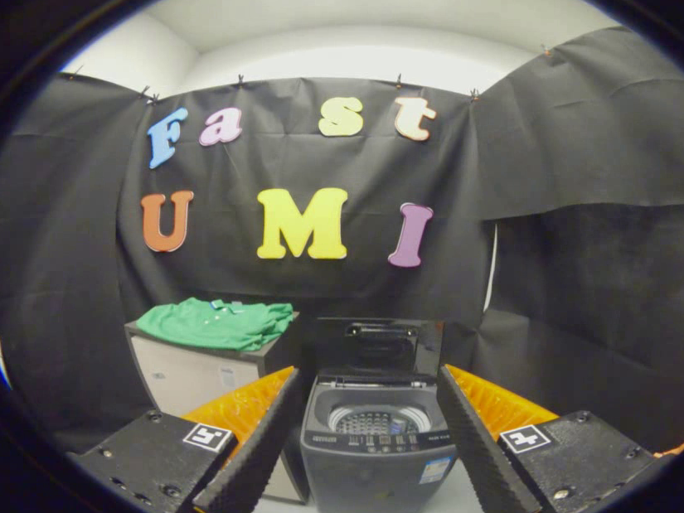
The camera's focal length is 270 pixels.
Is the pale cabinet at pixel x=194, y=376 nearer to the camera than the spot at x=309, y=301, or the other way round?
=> the pale cabinet at pixel x=194, y=376
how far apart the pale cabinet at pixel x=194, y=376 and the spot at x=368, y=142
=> 1110 millimeters
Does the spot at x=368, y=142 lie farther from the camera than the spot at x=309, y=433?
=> yes
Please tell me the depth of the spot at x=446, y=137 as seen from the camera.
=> 1027 millimeters
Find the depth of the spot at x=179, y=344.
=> 437 millimeters
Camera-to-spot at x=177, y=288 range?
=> 1069 millimeters
